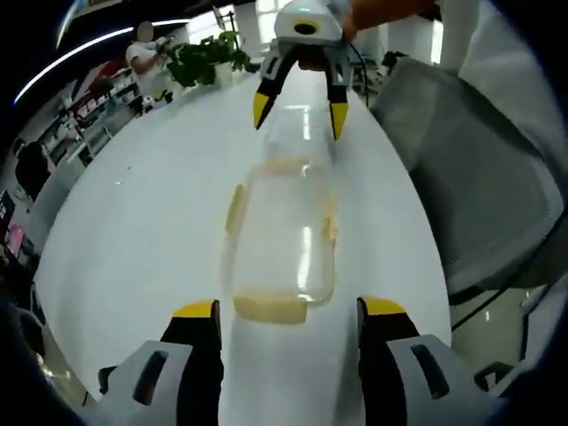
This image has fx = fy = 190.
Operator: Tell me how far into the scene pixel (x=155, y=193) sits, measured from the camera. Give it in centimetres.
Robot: Estimated at 26.2 centimeters.
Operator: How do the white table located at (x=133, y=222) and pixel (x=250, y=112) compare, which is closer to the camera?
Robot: The white table located at (x=133, y=222) sits closer.
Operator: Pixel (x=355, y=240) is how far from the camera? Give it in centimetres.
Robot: Estimated at 18.7 centimeters.
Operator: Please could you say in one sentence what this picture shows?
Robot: The picture shows two yellow-tipped grippers around a clear, taped plastic container on a white table in an indoor room.
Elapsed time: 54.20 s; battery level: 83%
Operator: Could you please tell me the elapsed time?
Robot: The elapsed time is 54.20 s.
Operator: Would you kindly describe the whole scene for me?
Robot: A wide-angle view looks along a white table in a bright indoor room, with a clear plastic container with yellowish tape around its edges resting on it. Gripper jaws with yellow tips appear at the near edge, and another yellow-tipped gripper reaches in from the far side. A leafy plant, a grey chair and a few people can be seen around the table.
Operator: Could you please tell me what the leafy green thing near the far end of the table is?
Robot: It is a potted plant.
